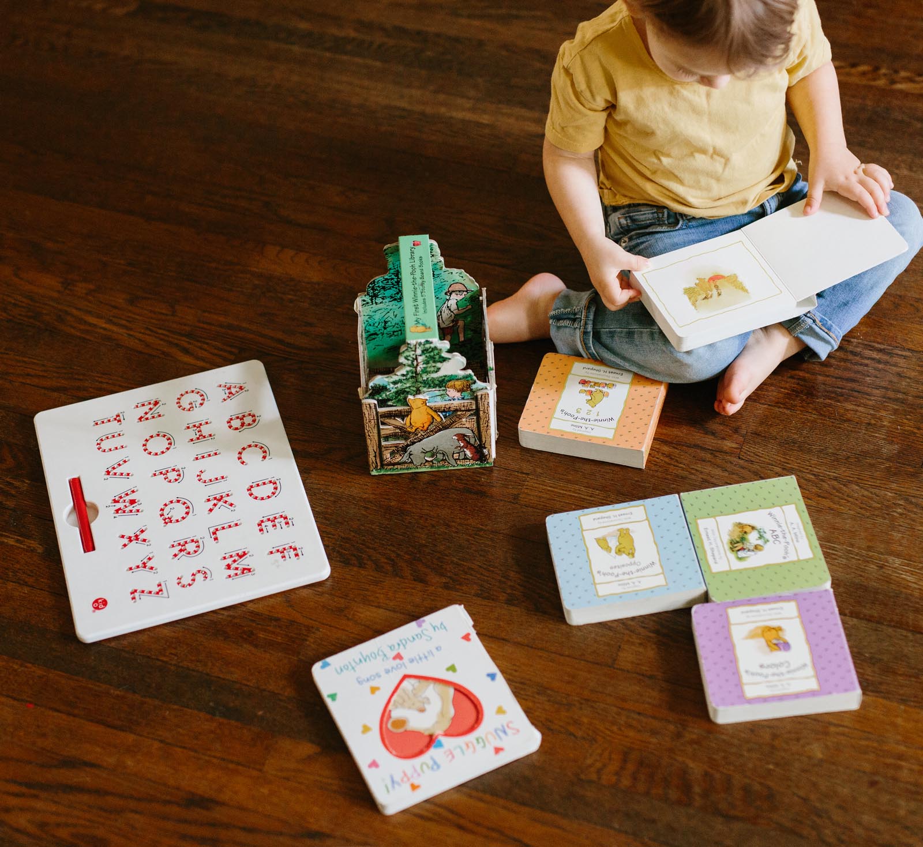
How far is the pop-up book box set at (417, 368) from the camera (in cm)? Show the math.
Edge pixels: (414, 234), (433, 471)
True span ≈ 25.0 cm
Span in pixels = √((433 - 414)² + (471 - 234)²) = 238 px
Focal length ≈ 980 px
Depth = focal length · true span / span in pixels = 980 · 25.0 / 238 = 102.9 cm
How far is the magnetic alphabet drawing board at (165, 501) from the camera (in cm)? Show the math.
Edge pixels: (55, 533), (299, 471)
True span ≈ 26.8 cm
Span in pixels = √((299 - 55)² + (533 - 471)²) = 252 px
Depth = focal length · true span / span in pixels = 980 · 26.8 / 252 = 104.2 cm
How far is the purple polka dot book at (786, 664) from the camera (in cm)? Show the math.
Edge pixels: (699, 665), (848, 648)
True span ≈ 13.5 cm
Span in pixels = √((848 - 699)² + (665 - 648)²) = 150 px
Depth = focal length · true span / span in pixels = 980 · 13.5 / 150 = 88.2 cm
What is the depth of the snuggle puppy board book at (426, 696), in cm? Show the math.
Edge pixels: (345, 743), (500, 673)
True span ≈ 15.4 cm
Span in pixels = √((500 - 345)² + (743 - 673)²) = 170 px
Depth = focal length · true span / span in pixels = 980 · 15.4 / 170 = 88.8 cm
